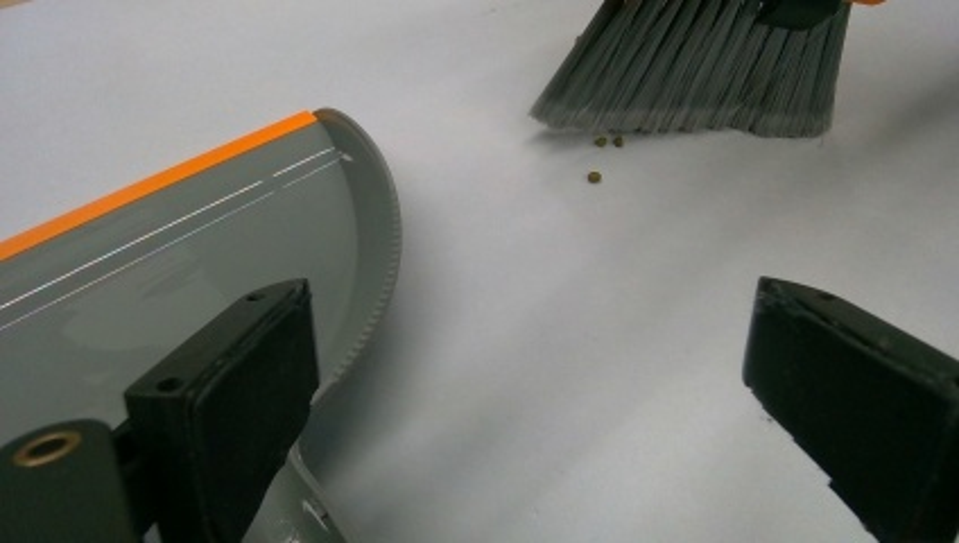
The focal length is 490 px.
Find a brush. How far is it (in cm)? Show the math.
Pixel: (677, 64)
Opposite edges: (559, 69), (837, 69)
Size in the image = 837 - 559 = 278 px
Actual size: about 12.5 cm
Depth = focal length * actual size / size in the image = 490 * 12.5 / 278 = 22.0 cm
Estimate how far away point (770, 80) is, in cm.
21.8
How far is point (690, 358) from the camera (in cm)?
17.1
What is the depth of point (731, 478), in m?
0.150
